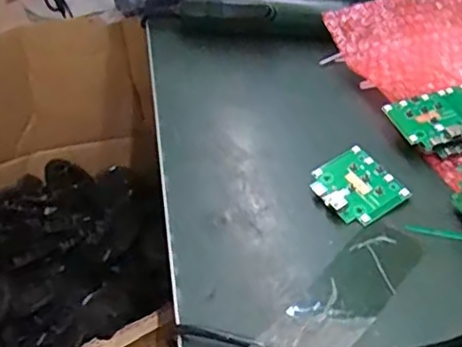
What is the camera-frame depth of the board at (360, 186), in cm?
43.9
